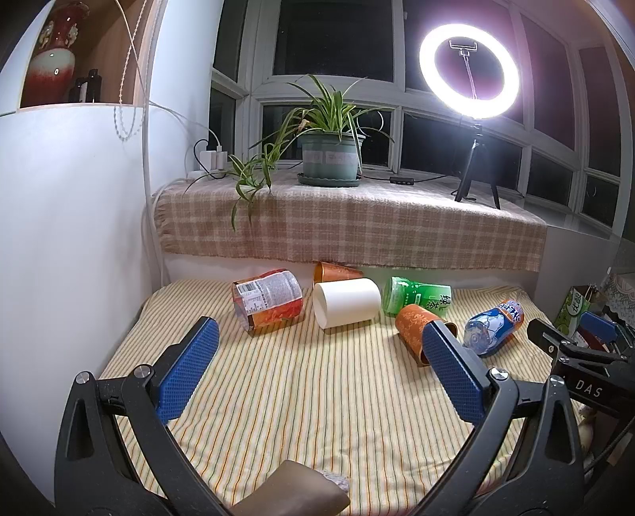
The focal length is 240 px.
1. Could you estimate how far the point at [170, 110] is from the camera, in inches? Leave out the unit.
16.7
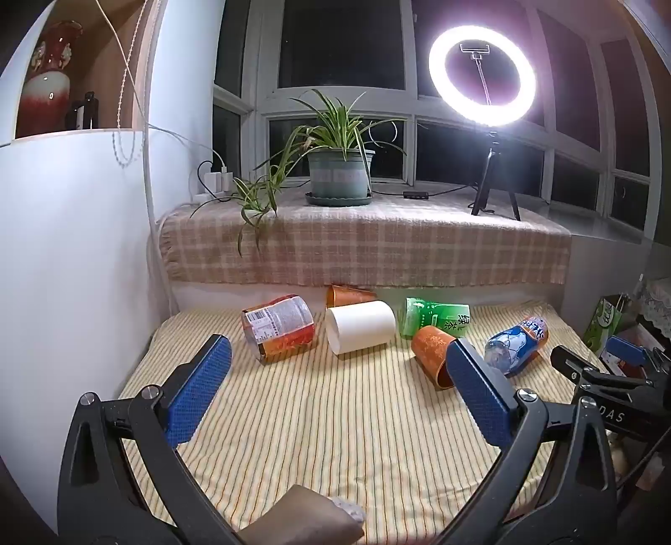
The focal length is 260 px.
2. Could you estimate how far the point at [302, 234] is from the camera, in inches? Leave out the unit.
17.4
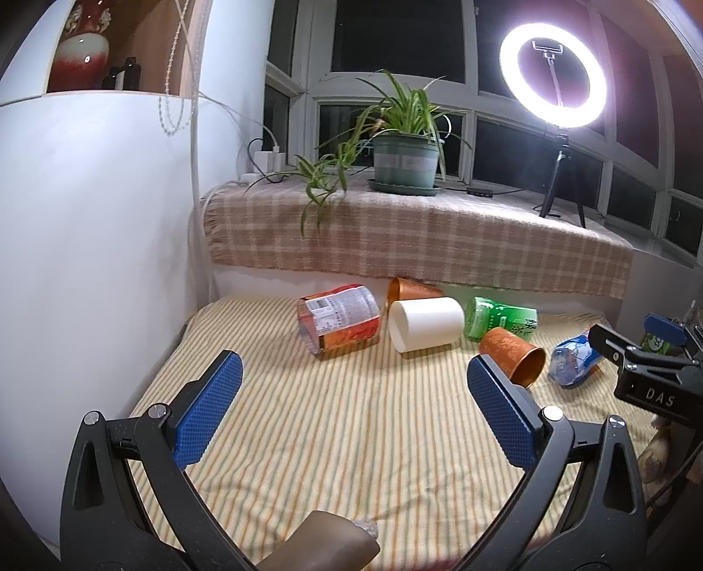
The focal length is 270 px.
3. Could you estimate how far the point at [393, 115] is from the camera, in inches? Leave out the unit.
17.1
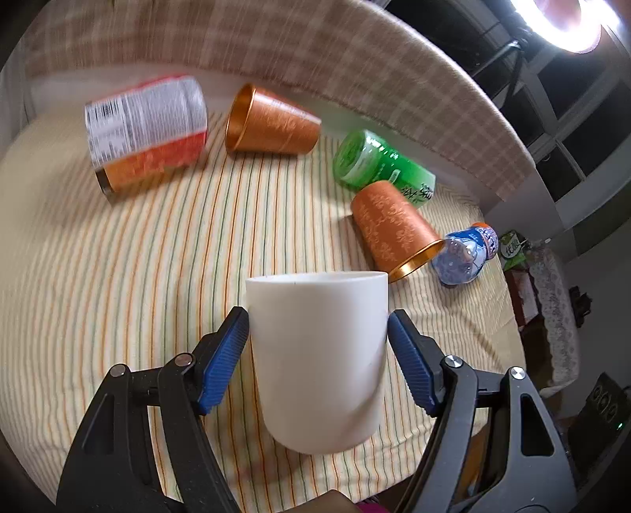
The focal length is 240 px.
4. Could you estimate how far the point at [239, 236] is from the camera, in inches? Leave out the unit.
7.5
